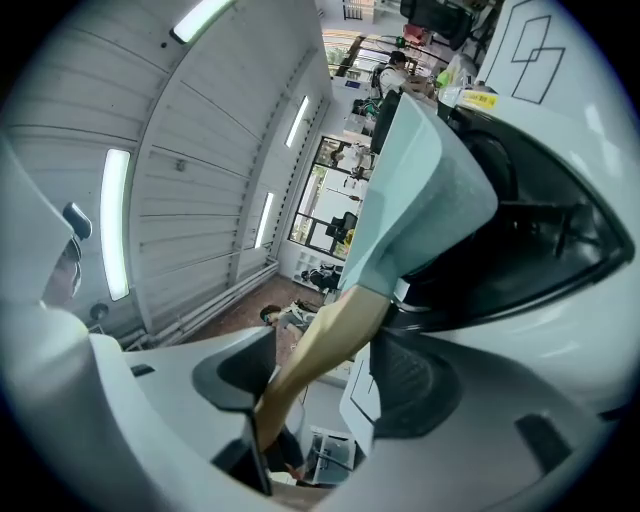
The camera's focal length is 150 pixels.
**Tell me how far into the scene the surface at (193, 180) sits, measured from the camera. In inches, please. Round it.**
From where the picture was taken, the surface at (193, 180) is about 57 in away.

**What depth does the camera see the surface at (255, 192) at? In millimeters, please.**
The camera is separated from the surface at (255, 192) by 2495 mm.

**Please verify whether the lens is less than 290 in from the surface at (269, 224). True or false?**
True.

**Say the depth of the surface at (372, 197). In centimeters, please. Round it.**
The surface at (372, 197) has a depth from the camera of 22 cm.

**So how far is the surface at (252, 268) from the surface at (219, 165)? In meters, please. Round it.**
The surface at (252, 268) and the surface at (219, 165) sit about 2.68 m from each other.

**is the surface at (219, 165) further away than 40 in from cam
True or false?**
True.

